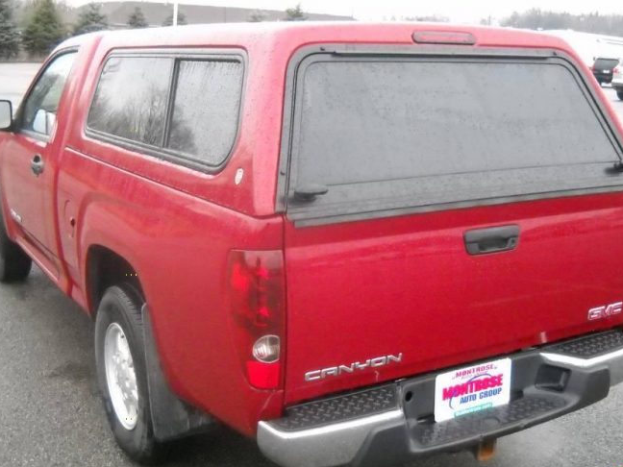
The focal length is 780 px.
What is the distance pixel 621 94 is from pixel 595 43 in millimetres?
14284

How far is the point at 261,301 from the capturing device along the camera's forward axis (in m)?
2.51

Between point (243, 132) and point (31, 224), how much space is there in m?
2.65

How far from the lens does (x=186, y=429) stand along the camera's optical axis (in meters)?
3.18

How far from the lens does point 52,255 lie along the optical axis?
4.48 metres

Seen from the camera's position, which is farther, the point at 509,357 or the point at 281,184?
the point at 509,357

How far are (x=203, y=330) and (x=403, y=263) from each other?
2.44ft

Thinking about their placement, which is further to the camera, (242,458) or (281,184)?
(242,458)

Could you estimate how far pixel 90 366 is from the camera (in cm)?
456

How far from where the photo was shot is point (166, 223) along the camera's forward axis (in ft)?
9.65

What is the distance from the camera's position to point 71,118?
4181 mm

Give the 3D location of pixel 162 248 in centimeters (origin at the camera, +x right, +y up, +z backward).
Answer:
(-56, -6, -295)

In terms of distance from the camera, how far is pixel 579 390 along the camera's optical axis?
121 inches

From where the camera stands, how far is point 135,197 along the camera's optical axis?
322 cm

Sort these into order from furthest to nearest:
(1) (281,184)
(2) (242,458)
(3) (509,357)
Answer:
(2) (242,458) → (3) (509,357) → (1) (281,184)

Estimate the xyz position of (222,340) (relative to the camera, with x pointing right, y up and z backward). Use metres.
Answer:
(-0.30, -0.37, -2.67)

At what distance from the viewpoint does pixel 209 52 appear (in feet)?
10.2

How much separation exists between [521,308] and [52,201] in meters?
2.60

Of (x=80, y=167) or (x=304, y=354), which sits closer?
(x=304, y=354)

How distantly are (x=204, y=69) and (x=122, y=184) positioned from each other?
2.10 ft

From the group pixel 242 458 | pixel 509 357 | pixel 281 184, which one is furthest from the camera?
pixel 242 458

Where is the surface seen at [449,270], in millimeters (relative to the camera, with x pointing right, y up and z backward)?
(493, -132, -2775)

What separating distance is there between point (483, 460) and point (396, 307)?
939 mm
